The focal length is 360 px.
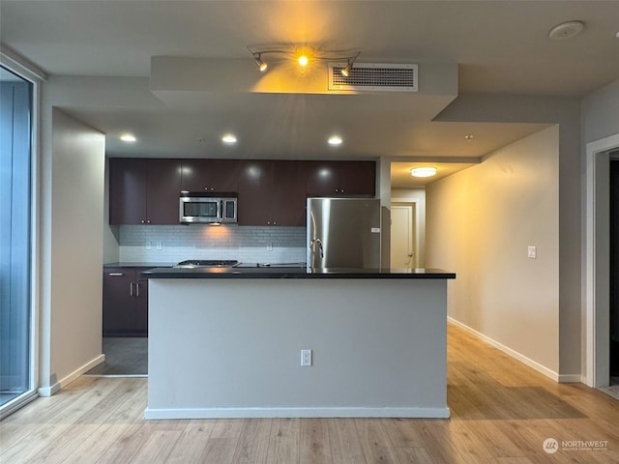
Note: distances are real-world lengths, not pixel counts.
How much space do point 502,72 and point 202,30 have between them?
6.93 ft

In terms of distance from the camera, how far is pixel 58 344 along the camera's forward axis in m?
2.91

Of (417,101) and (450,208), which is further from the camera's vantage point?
(450,208)

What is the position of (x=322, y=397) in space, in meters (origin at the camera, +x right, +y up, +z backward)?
(0.09, -1.12, -2.45)

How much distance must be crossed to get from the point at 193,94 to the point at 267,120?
0.72m

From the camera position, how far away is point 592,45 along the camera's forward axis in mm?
2312

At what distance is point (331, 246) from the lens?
4258 millimetres

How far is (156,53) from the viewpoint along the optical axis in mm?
2430

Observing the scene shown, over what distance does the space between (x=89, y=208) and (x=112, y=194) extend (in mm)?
1448

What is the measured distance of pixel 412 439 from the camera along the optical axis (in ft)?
7.18

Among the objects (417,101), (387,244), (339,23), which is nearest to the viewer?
(339,23)

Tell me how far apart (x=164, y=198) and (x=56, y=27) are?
2674 mm

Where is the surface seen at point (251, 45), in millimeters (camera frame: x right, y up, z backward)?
(-365, 1182, -2312)

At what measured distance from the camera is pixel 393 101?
2613 millimetres

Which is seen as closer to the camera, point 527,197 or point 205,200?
point 527,197

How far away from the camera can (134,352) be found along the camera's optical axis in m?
3.86

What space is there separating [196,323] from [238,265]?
241cm

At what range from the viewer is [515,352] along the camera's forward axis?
374cm

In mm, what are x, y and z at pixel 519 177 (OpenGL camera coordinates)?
(2121, 551, -3672)

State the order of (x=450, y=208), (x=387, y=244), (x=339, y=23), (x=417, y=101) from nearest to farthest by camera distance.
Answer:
(x=339, y=23)
(x=417, y=101)
(x=387, y=244)
(x=450, y=208)

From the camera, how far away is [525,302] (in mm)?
3582

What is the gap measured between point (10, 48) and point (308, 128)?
2.19m

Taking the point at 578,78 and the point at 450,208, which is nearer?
the point at 578,78
